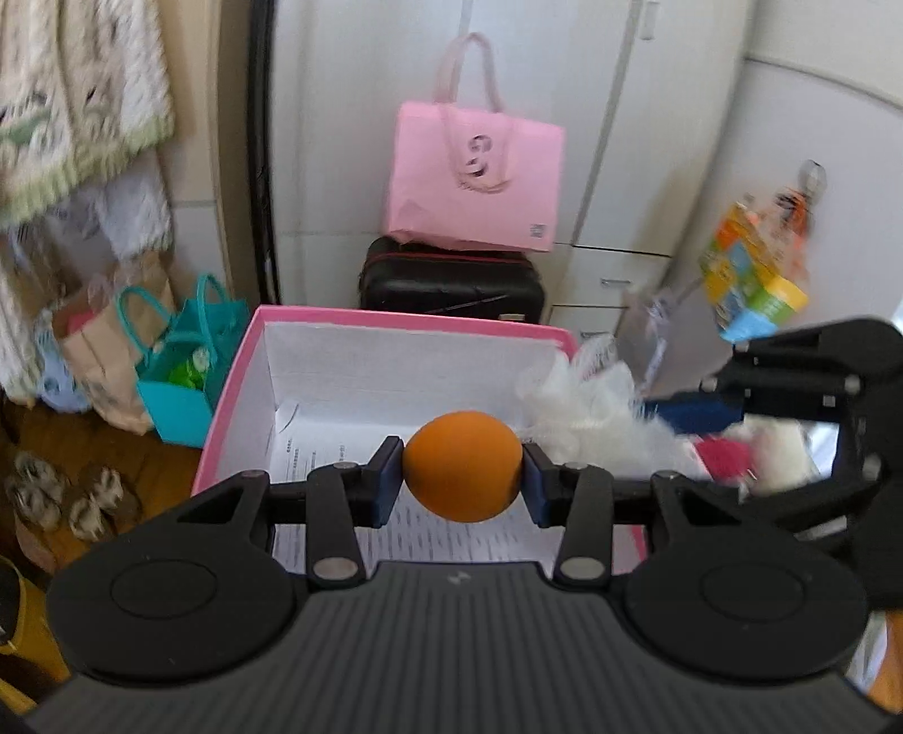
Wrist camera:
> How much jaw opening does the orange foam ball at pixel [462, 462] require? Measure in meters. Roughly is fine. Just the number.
0.04
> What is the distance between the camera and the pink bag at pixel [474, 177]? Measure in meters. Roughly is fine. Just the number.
0.72
